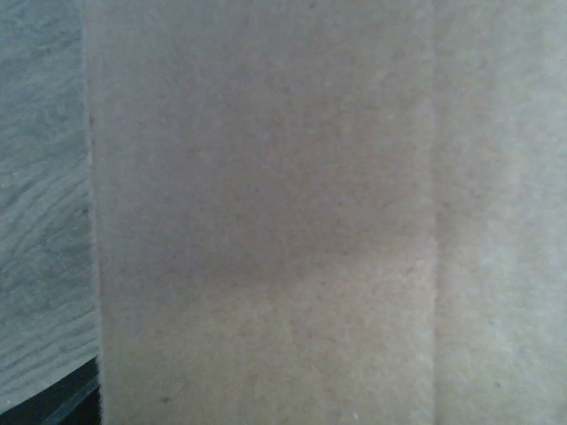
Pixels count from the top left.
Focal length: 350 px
From the viewpoint of this photo, the surface at 50,135 is 262 mm away.
A straight line from the surface at 50,181 to the surface at 46,315 would be 99 mm long.
In this image, the depth of the surface at 5,165 is roughly 260 mm.
The surface at 50,181 sits 259 mm from the camera.
The camera is separated from the surface at 16,335 by 249 mm.
The estimated depth of the surface at 46,315 from the camera is 250 mm.
In this image, the depth of the surface at 34,371 is roughly 246 mm.
